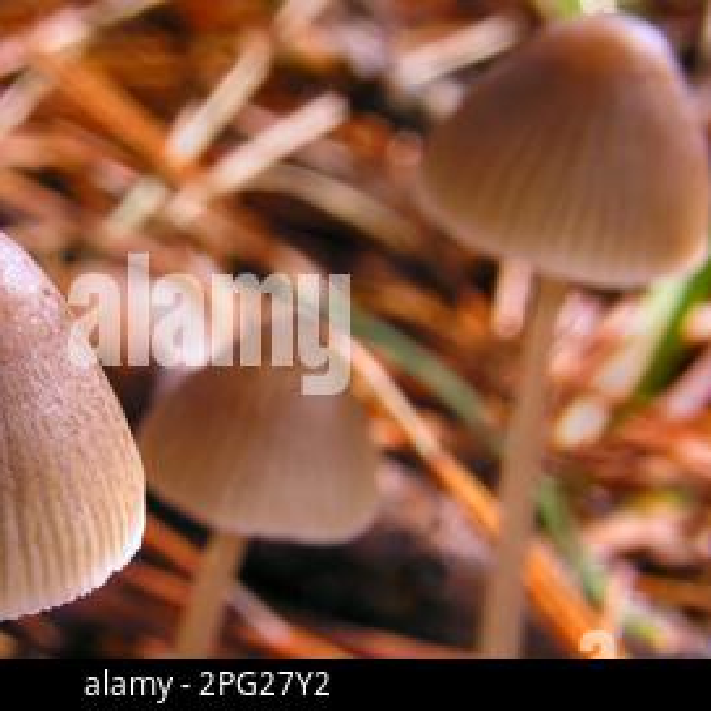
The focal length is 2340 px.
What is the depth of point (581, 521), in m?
0.174
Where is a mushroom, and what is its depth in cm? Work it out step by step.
Pixel: (565, 210)
Endpoints: (487, 654), (602, 16)
Size in pixels = sqrt((602 - 487)**2 + (654 - 16)**2) = 648 px
Actual size ~ 3.8 cm
Depth = focal length * actual size / size in pixels = 2340 * 3.8 / 648 = 13.7 cm
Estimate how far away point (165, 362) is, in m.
0.166
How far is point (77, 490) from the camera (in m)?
0.112
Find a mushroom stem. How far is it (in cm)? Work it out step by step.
Pixel: (521, 477)
Endpoints: (497, 654), (547, 278)
Size in pixels = sqrt((547 - 497)**2 + (654 - 278)**2) = 379 px
Actual size ~ 2.4 cm
Depth = focal length * actual size / size in pixels = 2340 * 2.4 / 379 = 14.8 cm
